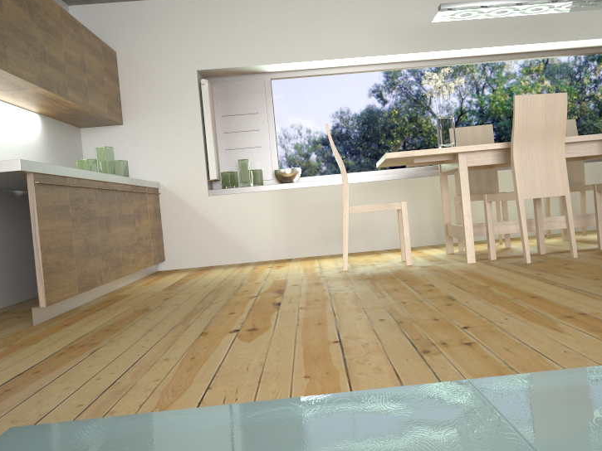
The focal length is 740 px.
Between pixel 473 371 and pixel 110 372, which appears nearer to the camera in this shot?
pixel 473 371

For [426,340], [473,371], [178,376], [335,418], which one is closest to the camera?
[335,418]

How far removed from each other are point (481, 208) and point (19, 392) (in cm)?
523

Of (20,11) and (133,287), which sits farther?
(133,287)

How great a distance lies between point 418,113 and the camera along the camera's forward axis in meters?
7.16

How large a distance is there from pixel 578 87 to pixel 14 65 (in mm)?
5260

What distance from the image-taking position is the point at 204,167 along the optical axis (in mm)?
6755

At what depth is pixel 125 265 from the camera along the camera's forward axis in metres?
5.32

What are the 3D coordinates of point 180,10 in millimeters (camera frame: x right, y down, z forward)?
(-1085, -1949, 6717)

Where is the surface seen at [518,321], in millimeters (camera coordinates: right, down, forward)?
(754, 333, 2514)

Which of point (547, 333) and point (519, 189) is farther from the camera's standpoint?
point (519, 189)

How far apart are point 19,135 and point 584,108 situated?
5169 millimetres

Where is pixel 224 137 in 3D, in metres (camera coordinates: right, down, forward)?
(-0.73, -0.85, 7.11)

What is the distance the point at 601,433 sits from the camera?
1319mm

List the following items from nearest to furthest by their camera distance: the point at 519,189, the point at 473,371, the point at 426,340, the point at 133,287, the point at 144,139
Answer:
the point at 473,371, the point at 426,340, the point at 519,189, the point at 133,287, the point at 144,139

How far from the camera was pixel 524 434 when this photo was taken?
1357mm

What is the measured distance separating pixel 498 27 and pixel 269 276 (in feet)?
11.1

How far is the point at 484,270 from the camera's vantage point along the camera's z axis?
4212mm

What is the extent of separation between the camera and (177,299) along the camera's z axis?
13.9 ft

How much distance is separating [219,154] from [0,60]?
3172 millimetres

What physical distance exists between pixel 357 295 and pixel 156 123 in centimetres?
370

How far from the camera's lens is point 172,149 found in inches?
266

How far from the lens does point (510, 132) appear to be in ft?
23.5
